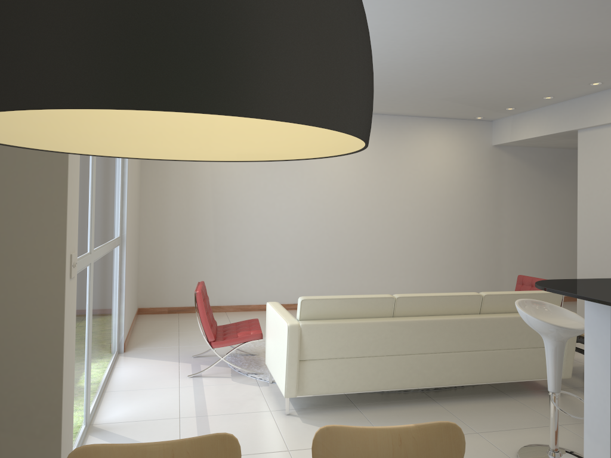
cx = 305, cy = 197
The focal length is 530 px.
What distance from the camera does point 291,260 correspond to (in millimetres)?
8361

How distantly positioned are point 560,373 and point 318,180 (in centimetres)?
549

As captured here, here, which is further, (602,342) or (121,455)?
(602,342)

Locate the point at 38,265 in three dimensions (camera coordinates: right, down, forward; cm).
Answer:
(-109, 28, 216)

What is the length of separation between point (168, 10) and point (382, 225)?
8.36 metres

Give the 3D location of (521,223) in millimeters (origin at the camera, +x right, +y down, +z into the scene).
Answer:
(3818, 452, 9349)

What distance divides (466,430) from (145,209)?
5.55 m

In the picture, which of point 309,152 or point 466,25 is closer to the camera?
point 309,152

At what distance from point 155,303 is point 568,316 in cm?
594

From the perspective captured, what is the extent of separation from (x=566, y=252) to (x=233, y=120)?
9.84 meters

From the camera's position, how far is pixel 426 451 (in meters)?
1.76

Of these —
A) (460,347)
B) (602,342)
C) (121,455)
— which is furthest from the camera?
(460,347)

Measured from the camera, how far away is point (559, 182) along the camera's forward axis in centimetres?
954

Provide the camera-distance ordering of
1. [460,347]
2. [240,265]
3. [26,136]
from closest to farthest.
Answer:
1. [26,136]
2. [460,347]
3. [240,265]

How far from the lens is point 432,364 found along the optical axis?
431cm

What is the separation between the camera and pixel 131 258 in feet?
21.4

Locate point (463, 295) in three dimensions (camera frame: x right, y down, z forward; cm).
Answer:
(130, 81, 436)

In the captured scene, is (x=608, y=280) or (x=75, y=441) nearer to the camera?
(x=608, y=280)

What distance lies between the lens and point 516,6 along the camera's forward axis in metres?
4.07

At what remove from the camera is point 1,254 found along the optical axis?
213cm

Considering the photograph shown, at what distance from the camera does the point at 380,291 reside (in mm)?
8706

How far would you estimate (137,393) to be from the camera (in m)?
4.52

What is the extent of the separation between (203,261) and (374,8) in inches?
199
